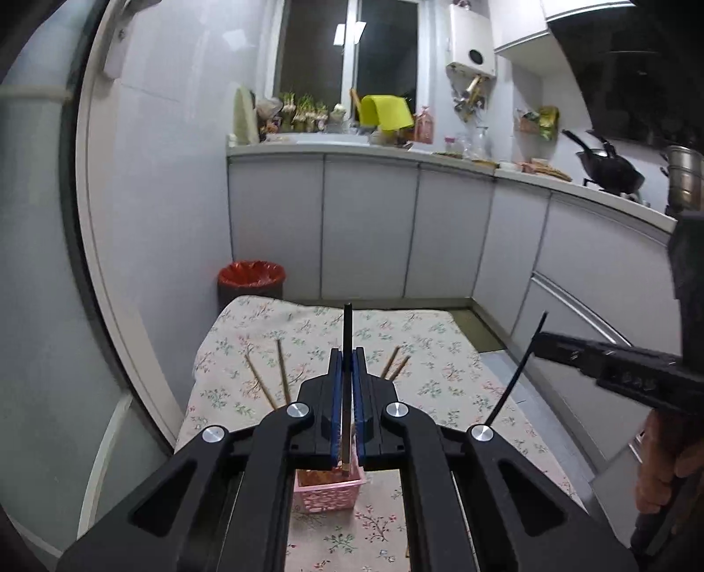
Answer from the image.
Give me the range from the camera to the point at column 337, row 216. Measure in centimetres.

about 108.2 centimetres

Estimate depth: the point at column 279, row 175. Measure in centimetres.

about 98.1 centimetres

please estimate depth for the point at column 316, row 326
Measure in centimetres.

about 63.9 centimetres

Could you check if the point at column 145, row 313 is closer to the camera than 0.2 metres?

no

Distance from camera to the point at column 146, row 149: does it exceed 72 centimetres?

no

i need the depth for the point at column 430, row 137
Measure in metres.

about 1.450 metres

